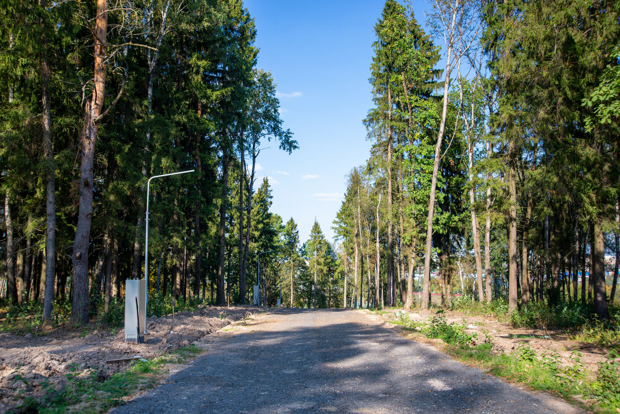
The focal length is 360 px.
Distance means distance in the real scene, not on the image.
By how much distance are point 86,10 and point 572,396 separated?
66.6 feet

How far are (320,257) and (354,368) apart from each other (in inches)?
2210

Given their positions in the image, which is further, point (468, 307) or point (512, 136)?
point (468, 307)

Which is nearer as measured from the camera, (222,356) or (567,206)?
(222,356)

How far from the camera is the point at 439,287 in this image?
5325 centimetres

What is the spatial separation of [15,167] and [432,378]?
659 inches

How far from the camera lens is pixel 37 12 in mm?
12891

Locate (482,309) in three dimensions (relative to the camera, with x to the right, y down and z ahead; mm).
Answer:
(9624, 5702, 20172)

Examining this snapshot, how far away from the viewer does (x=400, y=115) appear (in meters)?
25.1

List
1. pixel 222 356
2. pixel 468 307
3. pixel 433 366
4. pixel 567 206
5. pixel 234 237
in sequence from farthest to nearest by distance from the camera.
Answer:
pixel 234 237, pixel 468 307, pixel 567 206, pixel 222 356, pixel 433 366

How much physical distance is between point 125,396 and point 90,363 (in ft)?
6.43

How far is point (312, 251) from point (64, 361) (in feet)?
194

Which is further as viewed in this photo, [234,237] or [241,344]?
[234,237]

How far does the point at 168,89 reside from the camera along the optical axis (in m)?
20.3

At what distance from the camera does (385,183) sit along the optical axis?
2845cm

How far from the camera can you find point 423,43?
2584 centimetres

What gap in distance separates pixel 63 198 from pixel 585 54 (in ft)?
72.3

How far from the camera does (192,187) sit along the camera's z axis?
22891mm

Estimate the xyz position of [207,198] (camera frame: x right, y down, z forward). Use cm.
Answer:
(-706, -56, 2492)

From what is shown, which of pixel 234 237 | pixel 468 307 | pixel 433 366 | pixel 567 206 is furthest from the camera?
pixel 234 237

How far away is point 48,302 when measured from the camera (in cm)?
1364

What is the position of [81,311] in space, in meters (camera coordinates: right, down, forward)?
(-8.53, 3.91, 13.48)

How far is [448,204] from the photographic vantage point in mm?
26906
